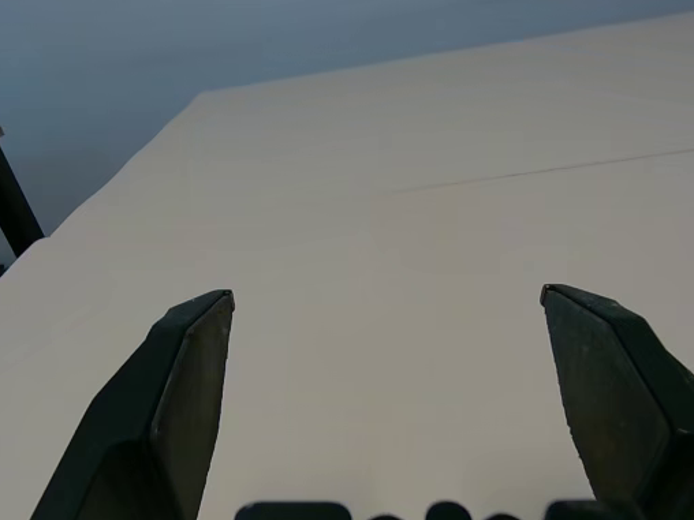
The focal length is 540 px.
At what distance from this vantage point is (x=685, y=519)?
0.077m

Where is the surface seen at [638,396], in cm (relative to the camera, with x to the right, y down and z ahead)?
(4.7, 2.2, 8.6)

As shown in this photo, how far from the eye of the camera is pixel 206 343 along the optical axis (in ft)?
0.354

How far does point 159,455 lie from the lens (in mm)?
80

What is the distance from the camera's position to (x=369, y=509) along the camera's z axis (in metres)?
0.183

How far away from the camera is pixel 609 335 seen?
97mm

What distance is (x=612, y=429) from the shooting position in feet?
0.302

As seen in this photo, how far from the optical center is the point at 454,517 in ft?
0.201

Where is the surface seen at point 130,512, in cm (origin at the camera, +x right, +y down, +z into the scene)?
(-3.3, 3.8, 8.0)

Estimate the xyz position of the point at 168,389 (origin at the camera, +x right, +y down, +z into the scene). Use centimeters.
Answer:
(-2.9, 2.1, 8.7)

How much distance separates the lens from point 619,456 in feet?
0.292

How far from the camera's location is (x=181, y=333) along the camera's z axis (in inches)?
3.90
